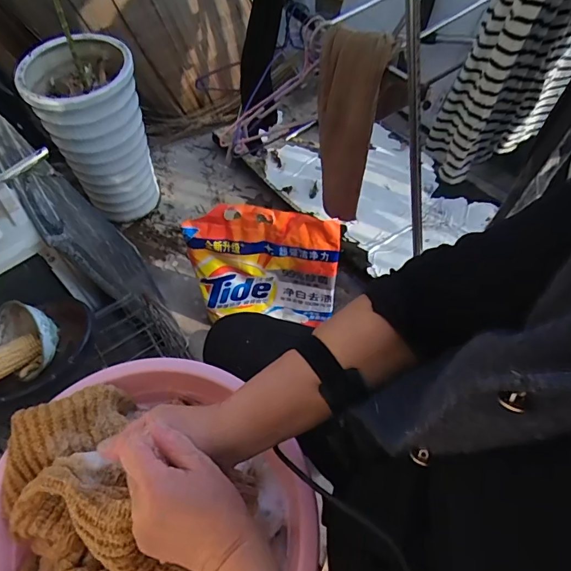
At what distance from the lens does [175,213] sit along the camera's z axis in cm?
139.1

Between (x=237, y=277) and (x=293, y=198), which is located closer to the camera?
(x=237, y=277)

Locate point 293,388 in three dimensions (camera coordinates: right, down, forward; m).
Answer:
(0.006, 0.088, 0.373)

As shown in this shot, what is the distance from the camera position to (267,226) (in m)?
0.875

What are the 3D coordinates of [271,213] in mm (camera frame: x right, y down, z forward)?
(-31, -143, 857)

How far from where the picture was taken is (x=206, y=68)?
144.1 cm

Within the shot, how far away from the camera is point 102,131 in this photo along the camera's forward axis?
1.050 m

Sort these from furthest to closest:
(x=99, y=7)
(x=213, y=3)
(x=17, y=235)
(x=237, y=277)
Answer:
(x=213, y=3) → (x=99, y=7) → (x=237, y=277) → (x=17, y=235)

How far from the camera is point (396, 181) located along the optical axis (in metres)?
1.377

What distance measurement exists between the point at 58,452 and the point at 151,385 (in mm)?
132

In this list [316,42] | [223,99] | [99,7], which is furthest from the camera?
[223,99]

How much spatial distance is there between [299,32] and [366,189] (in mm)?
573

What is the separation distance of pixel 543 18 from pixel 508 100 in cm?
11.9

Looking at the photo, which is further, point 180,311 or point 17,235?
point 180,311

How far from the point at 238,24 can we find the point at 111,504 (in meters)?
1.434

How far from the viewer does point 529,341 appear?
0.229 metres

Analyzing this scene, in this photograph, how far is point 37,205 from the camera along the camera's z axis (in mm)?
650

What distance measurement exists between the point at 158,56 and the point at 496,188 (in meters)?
1.113

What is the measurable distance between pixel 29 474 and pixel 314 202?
1.042m

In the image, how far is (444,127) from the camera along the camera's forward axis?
28.90 inches

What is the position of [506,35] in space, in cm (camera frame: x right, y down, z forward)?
(26.3, -30.1, 55.4)

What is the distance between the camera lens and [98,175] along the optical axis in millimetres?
1167

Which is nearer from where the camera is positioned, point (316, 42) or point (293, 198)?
point (316, 42)
